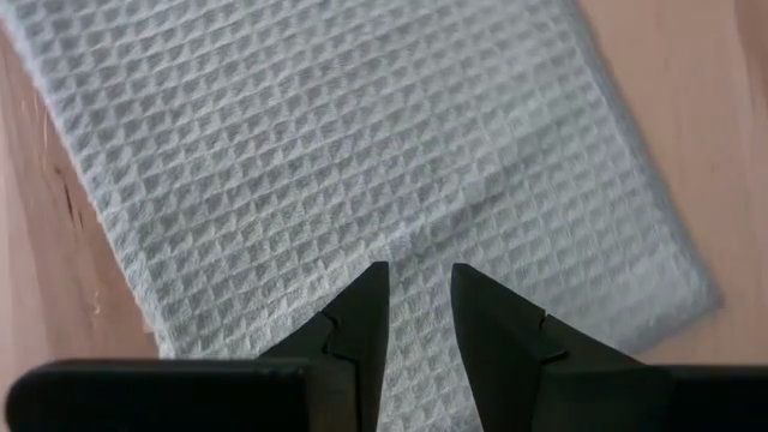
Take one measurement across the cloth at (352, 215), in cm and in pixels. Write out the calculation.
True size ≈ 20.5 cm
Endpoints: (99, 215), (675, 215)
Size in the image = 675 - 99 = 576 px
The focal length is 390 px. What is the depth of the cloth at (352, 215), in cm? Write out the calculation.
Depth = focal length × true size / size in the image = 390 × 20.5 / 576 = 13.9 cm
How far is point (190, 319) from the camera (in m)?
0.132
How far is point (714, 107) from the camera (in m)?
0.145
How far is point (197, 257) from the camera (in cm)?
13.5
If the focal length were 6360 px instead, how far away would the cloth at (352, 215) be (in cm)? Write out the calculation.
Depth = focal length × true size / size in the image = 6360 × 20.5 / 576 = 226.4 cm
